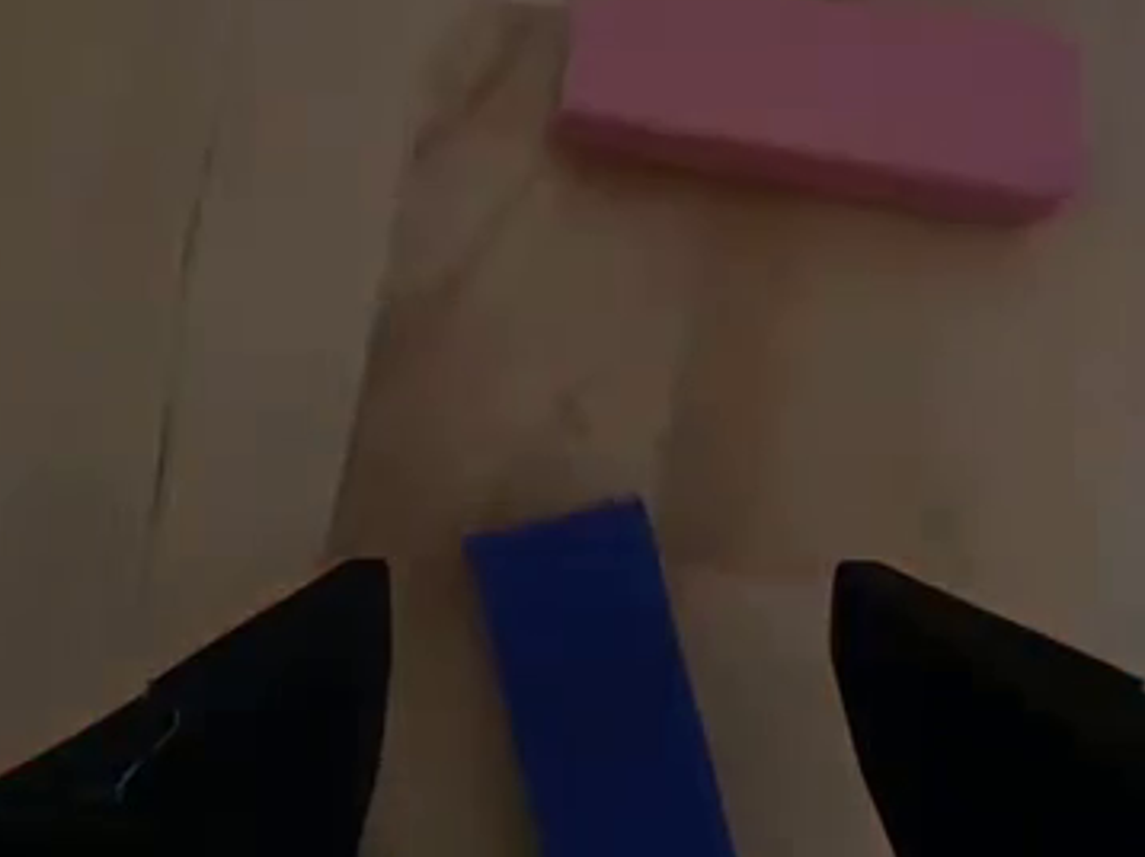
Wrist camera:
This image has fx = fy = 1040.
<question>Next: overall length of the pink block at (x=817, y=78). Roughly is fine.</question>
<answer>0.08 m</answer>
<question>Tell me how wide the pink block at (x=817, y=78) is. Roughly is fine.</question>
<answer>0.03 m</answer>
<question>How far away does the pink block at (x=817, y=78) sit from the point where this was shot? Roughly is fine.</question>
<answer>0.15 m</answer>
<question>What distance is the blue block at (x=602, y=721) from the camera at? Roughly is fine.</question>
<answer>0.13 m</answer>
